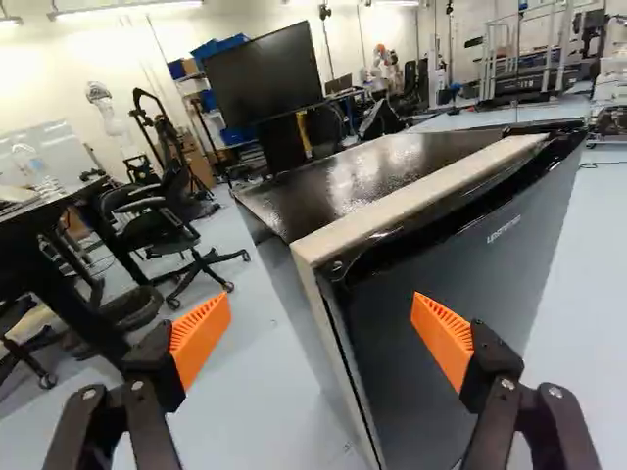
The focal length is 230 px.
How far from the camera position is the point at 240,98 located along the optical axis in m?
2.98

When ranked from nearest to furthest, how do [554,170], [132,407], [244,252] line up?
[132,407], [554,170], [244,252]

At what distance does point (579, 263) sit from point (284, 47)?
3.10 metres

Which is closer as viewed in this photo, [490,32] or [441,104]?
[490,32]

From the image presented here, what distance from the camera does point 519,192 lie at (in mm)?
278

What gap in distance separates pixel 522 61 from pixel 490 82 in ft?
3.07

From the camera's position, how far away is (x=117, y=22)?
3.20 m

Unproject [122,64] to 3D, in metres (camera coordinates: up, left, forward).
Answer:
(2.712, 3.009, 3.384)

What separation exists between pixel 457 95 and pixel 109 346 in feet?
25.65

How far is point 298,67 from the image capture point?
2.69 m

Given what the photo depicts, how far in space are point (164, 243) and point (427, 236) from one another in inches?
59.18

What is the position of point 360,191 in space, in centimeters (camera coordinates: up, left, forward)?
(7.5, -5.2, 33.1)

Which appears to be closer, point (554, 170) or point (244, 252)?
point (554, 170)

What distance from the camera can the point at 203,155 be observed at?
448.1 centimetres

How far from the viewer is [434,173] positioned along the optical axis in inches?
12.45

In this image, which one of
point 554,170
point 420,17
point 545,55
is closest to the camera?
point 554,170

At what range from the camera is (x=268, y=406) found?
2.874 ft

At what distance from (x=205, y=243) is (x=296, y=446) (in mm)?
2182

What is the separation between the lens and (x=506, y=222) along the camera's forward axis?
281 millimetres

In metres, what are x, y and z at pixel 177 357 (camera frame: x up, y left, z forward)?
(-0.057, 0.073, 0.116)

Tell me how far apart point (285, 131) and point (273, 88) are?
0.77 metres

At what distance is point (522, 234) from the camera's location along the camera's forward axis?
0.32m

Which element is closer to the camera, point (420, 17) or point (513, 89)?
point (513, 89)
